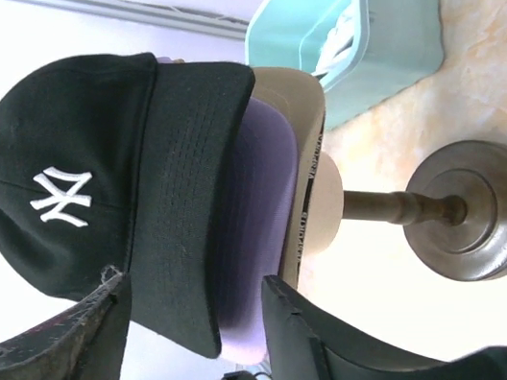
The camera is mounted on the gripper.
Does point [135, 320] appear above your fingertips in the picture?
No
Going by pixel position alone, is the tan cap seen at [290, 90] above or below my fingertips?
Above
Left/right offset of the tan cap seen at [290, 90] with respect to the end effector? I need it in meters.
Right by 0.044 meters
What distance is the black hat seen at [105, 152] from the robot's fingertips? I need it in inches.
3.7 inches
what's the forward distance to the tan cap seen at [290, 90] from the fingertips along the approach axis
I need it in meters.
0.084 meters
